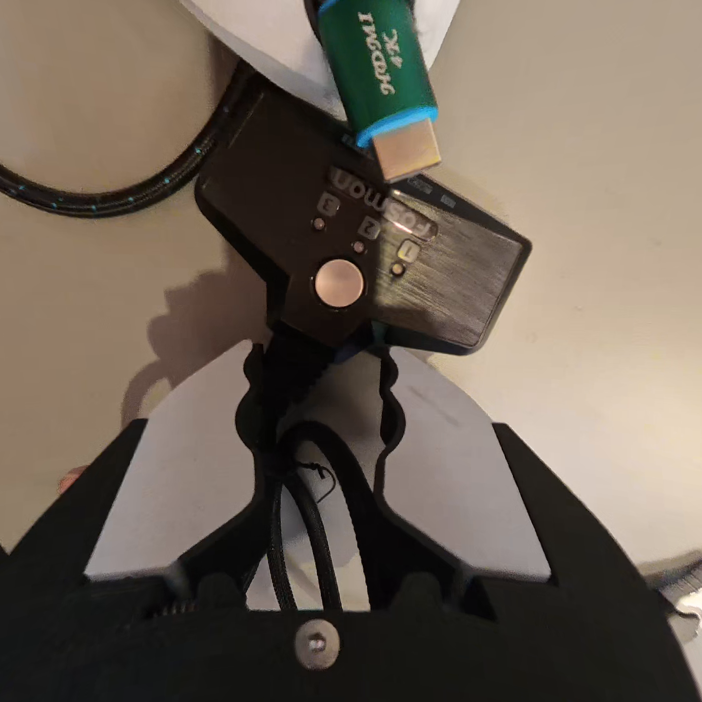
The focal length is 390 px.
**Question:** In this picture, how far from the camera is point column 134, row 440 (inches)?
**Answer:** 3.2

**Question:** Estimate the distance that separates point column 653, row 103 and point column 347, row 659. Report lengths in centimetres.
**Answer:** 15.1

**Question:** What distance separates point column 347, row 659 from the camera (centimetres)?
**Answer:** 4.6

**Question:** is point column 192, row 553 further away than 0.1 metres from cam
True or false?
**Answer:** false

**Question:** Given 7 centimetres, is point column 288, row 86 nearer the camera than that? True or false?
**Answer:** false

